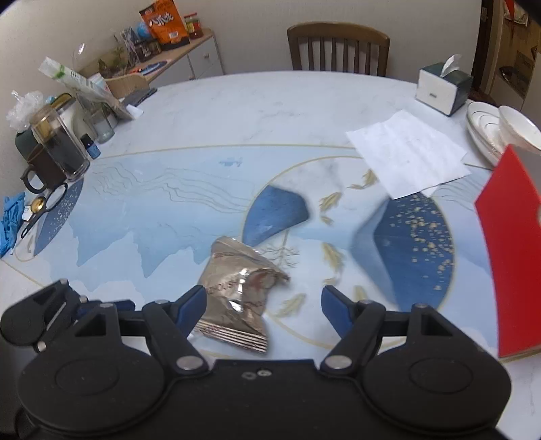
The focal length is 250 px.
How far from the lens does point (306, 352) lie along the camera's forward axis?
203 millimetres

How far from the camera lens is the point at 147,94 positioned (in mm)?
583

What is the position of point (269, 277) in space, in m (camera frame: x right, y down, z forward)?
(0.004, 0.041, 0.226)

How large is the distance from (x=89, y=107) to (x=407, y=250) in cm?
68.1

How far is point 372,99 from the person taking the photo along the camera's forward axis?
412mm

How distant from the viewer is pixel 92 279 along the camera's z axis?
0.278 metres

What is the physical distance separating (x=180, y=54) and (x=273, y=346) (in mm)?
994

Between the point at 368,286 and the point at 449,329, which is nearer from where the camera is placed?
the point at 449,329

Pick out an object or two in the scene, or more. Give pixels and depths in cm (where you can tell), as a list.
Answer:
- bowl [504,128]
- mug [41,169]
- tissue box [440,88]: 34.0 cm
- red box [511,257]

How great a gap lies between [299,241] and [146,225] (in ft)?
0.666

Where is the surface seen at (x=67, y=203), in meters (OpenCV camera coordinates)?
(-0.395, -0.056, 0.386)

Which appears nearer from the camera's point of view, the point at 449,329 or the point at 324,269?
the point at 449,329

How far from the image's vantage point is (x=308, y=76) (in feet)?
1.621

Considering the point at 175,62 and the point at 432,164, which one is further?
the point at 175,62

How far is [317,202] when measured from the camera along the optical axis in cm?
29.2

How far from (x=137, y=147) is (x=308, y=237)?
1.264 feet

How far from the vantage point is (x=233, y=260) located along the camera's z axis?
8.89 inches

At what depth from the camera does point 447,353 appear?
0.160 feet
